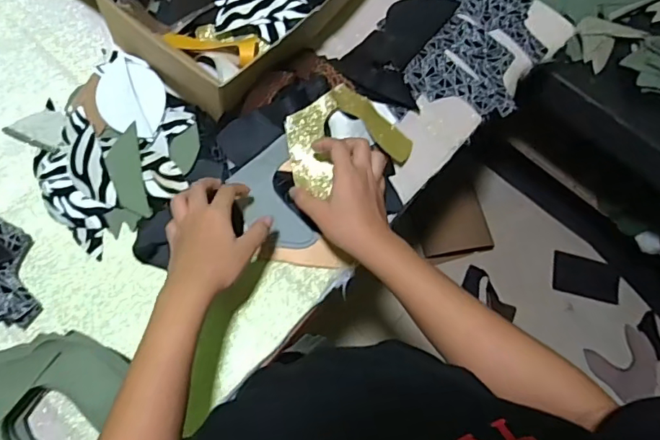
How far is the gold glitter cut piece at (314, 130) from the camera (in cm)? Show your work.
Edges: (294, 184), (405, 135)
Physical size ≈ 14.2 cm
Apparent size = √((405 − 294)² + (184 − 135)²) = 121 px
Focal length ≈ 500 px
Distance = focal length × physical size / apparent size = 500 × 14.2 / 121 = 58.7 cm
